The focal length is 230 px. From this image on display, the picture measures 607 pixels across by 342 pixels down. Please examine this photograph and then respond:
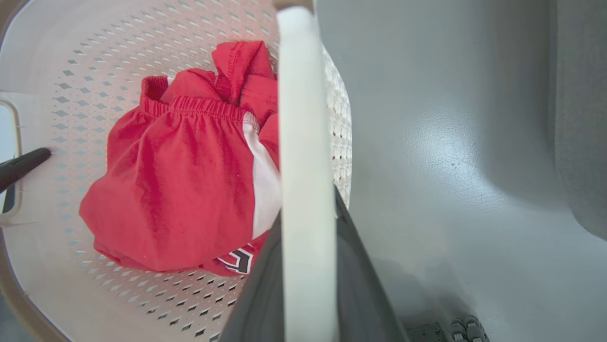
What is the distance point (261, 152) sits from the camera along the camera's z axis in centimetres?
15.3

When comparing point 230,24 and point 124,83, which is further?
point 124,83

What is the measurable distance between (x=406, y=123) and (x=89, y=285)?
278 millimetres

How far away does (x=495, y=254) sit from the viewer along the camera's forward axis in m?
0.17

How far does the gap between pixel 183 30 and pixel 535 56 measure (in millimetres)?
242

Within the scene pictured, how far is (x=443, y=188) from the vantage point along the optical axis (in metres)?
0.17

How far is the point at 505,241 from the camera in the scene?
164 mm

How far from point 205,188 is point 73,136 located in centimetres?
16.5

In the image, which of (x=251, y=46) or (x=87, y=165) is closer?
(x=251, y=46)

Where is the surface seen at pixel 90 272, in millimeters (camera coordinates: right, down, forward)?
(-178, 86, 181)

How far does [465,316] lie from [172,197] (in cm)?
23.5

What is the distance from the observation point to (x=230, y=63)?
0.16m

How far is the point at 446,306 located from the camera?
0.596 feet

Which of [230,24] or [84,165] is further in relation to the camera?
[84,165]

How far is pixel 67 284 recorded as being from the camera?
0.547ft

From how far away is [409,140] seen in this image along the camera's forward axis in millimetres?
180

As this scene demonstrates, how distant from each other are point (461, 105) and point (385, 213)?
0.322 feet

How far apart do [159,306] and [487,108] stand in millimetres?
277

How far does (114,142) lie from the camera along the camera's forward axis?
19.2 cm

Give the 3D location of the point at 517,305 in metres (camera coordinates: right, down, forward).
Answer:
(0.160, 0.103, 0.169)

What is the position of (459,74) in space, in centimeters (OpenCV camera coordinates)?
(11.1, -6.8, 16.5)
